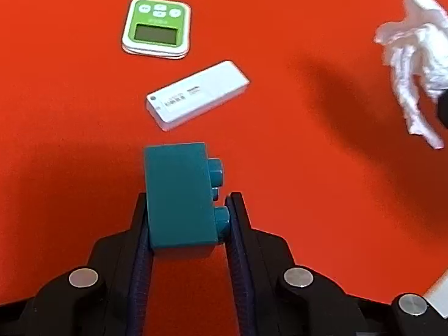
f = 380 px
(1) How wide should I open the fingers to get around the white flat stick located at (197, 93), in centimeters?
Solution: Approximately 2 centimeters
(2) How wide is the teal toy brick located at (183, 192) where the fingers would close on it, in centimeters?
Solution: Approximately 2 centimeters
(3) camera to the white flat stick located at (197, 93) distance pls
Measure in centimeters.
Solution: Approximately 20 centimeters
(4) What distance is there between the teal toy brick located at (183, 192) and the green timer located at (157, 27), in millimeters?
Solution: Approximately 147 millimeters
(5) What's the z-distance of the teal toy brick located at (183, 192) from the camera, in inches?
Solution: Approximately 4 inches
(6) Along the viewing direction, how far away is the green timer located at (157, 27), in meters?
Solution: Approximately 0.23 meters
